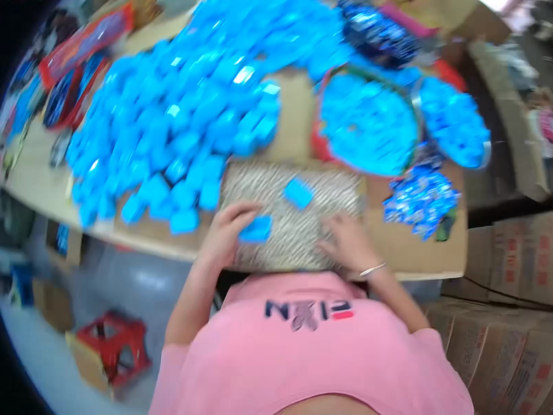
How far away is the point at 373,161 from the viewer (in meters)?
0.456

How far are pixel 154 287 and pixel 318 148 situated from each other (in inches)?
47.78

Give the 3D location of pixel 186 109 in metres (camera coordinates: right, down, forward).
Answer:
(-0.202, -0.208, 0.397)

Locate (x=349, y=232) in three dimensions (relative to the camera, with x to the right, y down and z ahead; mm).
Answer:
(136, 47, 379)

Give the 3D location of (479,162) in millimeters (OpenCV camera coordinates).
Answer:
(637, -153, 431)

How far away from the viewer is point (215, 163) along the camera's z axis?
437 millimetres

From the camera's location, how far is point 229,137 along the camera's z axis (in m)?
0.456

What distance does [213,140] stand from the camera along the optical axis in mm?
445

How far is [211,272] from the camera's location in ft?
1.087

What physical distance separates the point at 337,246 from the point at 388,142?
30.0 centimetres

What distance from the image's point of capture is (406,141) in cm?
45.7

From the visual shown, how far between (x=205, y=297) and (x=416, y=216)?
0.531 meters

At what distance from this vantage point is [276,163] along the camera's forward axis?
45.3 cm

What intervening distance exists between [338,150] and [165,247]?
1.507 ft

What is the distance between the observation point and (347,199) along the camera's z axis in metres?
0.456

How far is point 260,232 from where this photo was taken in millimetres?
346

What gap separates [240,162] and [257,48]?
0.391m

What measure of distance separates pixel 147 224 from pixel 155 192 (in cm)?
8.6
